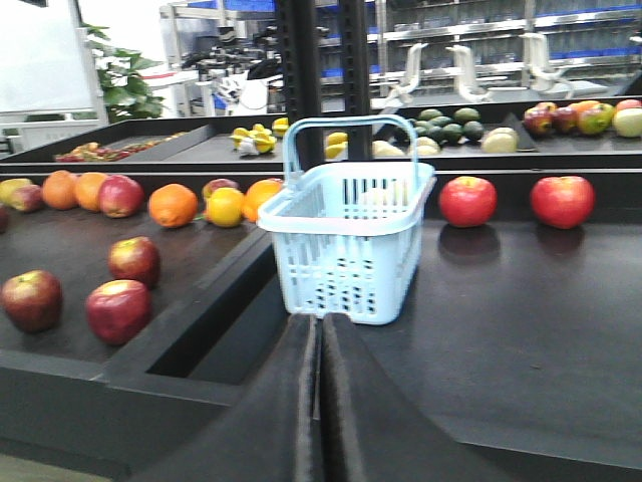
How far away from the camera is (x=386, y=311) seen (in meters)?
0.62

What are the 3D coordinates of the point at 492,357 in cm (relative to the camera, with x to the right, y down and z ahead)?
(19.2, 14.6, 55.2)

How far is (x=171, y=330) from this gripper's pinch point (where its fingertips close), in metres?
0.46

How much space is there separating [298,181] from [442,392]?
0.37 meters

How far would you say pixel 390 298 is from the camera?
609mm

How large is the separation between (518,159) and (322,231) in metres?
0.66

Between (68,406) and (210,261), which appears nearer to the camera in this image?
(68,406)

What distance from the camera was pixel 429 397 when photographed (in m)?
0.50

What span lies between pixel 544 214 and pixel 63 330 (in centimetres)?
78.1

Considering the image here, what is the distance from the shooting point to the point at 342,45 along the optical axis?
1013 millimetres

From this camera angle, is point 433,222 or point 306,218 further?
point 433,222

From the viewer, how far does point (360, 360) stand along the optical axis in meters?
0.09

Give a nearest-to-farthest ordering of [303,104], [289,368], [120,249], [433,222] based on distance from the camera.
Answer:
[289,368] < [120,249] < [433,222] < [303,104]

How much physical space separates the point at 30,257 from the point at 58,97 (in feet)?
4.59

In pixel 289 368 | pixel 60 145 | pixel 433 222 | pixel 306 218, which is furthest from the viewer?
pixel 60 145

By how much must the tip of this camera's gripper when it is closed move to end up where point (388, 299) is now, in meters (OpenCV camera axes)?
(0.087, 0.060, 0.489)

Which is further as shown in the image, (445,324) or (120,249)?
(120,249)

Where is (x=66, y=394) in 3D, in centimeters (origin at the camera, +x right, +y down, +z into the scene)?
(-24.2, 16.2, 48.4)

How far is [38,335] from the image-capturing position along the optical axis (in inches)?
27.13

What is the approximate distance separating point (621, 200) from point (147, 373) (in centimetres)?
87.7

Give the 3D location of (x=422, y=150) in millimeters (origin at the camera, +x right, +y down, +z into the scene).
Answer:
(250, -182, 1184)

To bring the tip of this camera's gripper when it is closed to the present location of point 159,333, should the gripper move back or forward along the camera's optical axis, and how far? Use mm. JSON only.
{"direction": "forward", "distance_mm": 417}

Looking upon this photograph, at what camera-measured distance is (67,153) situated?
1.86 meters

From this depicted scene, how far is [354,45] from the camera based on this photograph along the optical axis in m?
1.00

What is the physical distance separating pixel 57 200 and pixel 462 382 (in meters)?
1.09

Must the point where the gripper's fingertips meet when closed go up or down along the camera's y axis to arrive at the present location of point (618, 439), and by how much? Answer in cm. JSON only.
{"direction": "down", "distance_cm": 15.4}

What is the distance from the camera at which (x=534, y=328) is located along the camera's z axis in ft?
1.96
